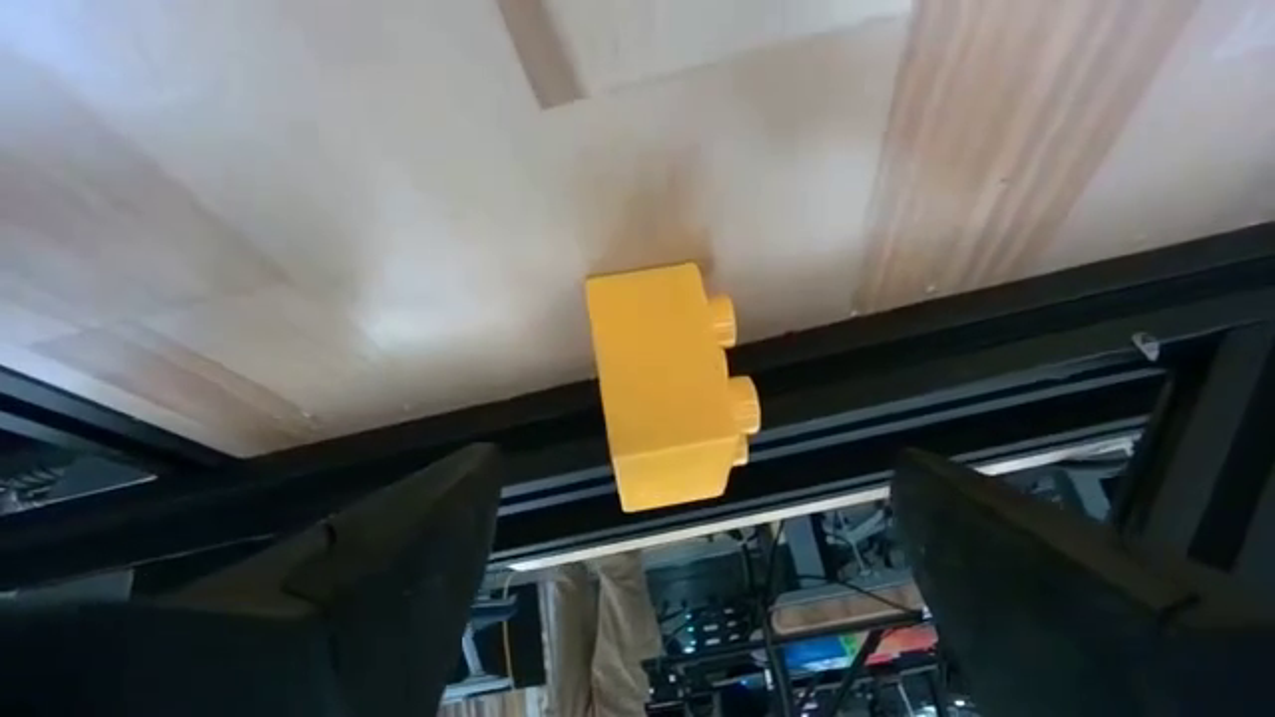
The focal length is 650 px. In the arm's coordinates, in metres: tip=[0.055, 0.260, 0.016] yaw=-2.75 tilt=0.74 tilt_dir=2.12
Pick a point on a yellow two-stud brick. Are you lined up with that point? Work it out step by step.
Yellow two-stud brick: pixel (670, 389)
Going straight down, the gripper lands at: (700, 471)
Error right in the picture ≈ -0.004 m
Error up in the picture ≈ 0.014 m
Picture right, in the arm's axes = (cos(yaw), sin(yaw)) = (cos(-2.75), sin(-2.75)) = (-0.924, -0.382)
Picture up, in the arm's axes = (-sin(yaw), cos(yaw)) = (0.382, -0.924)
Move = error right × picture right + error up × picture up = -0.004 × (-0.924, -0.382) + 0.014 × (0.382, -0.924) = (0.009, -0.011) m
New position = tip + move = (0.055, 0.260) + (0.009, -0.011) = (0.064, 0.249) m
Distance to move = √(0.009² + (-0.011)²) = 0.014 m
Lined up (within 0.02 m)? 0.014 < 0.02, so yes
